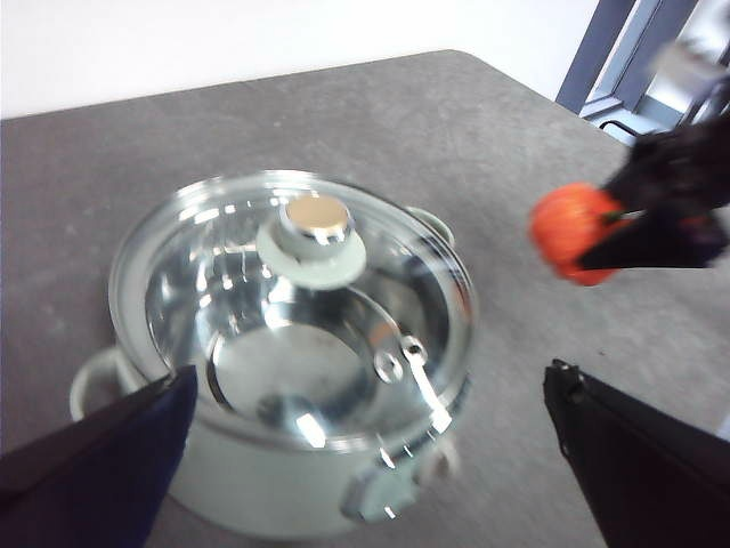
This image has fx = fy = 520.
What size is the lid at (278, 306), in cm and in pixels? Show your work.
Physical size ≈ 23.8 cm
Endpoints: (109, 282), (471, 335)
Size in the image = √((471 − 109)² + (335 − 282)²) = 366 px
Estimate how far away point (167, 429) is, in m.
0.11
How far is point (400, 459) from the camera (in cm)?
29.7
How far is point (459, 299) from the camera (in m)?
0.39
